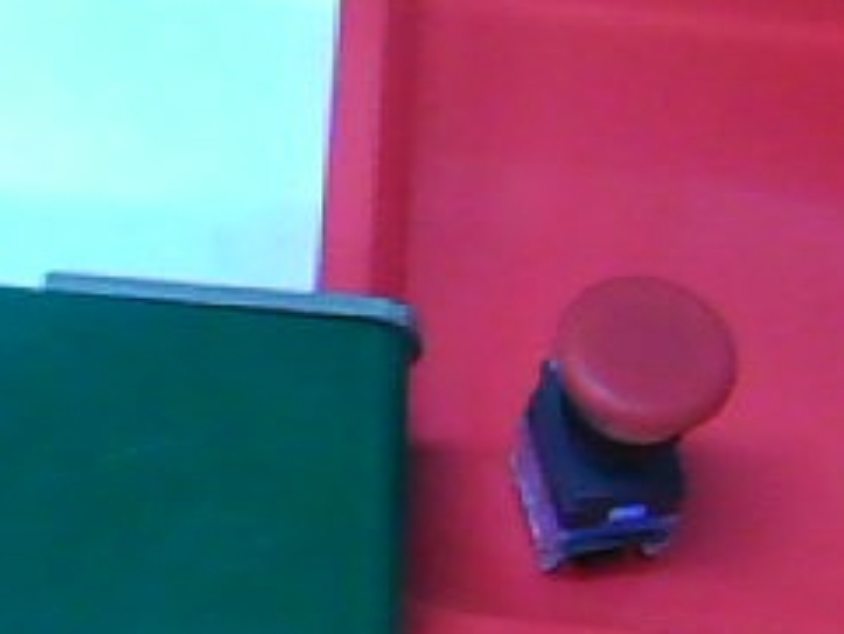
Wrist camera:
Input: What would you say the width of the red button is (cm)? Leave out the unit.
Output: 3.6
